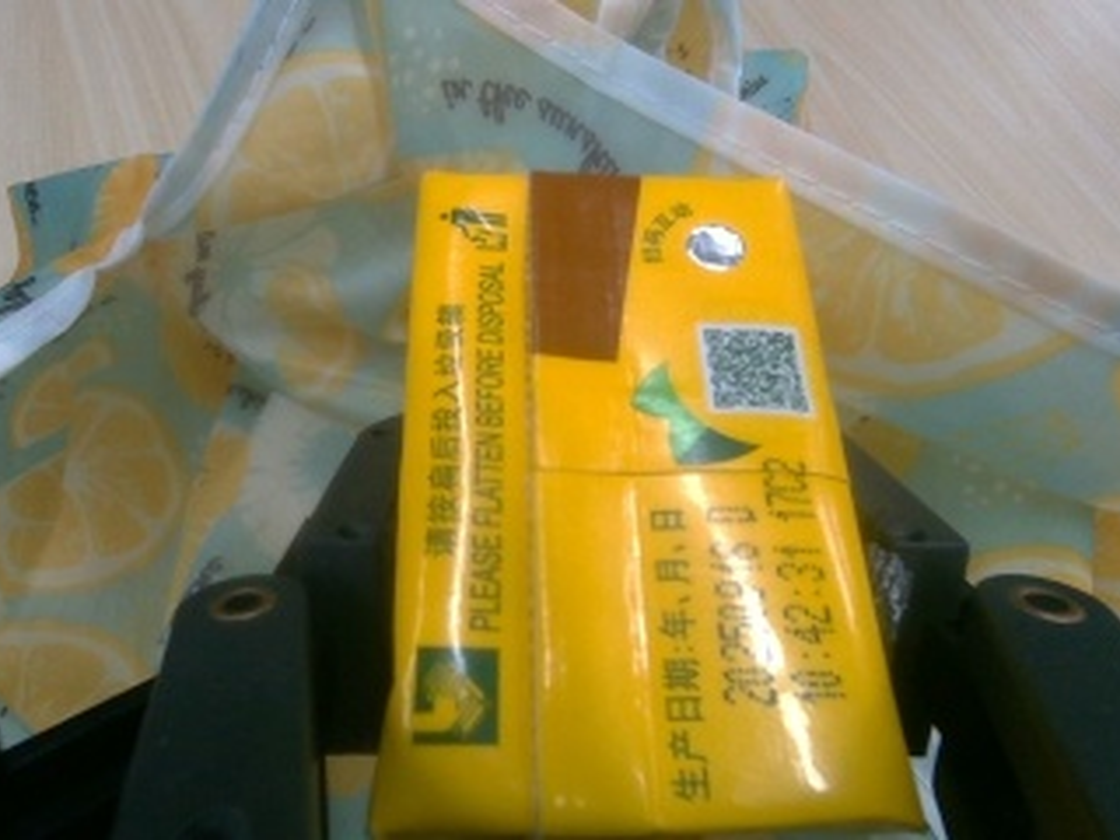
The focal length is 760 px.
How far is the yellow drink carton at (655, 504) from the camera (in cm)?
7.0
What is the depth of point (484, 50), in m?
0.099
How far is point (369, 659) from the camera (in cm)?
6.8
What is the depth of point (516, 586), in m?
0.068
